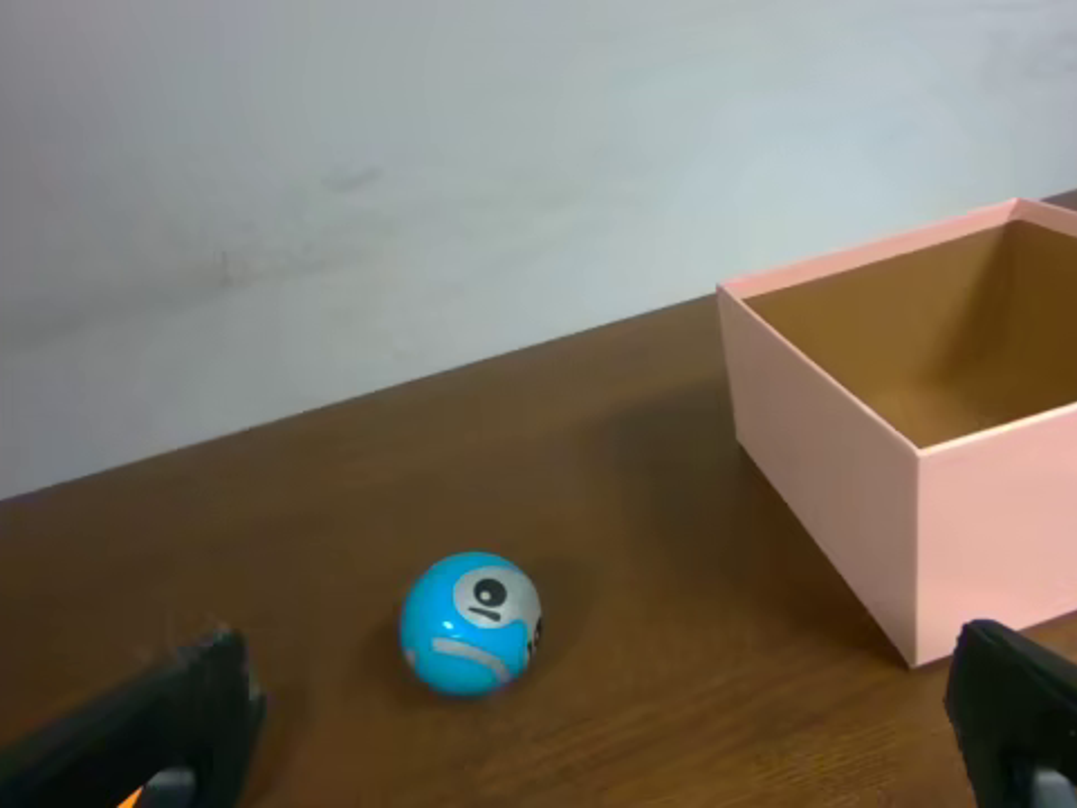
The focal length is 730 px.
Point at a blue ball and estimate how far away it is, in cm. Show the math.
Pixel: (470, 625)
Opposite edges: (470, 553), (470, 694)
Size in the image = 694 − 553 = 141 px
Actual size ≈ 5.6 cm
Depth = focal length × actual size / size in the image = 730 × 5.6 / 141 = 29.0 cm
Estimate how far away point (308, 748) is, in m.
0.311
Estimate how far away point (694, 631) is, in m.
0.324
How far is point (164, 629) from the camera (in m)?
0.400
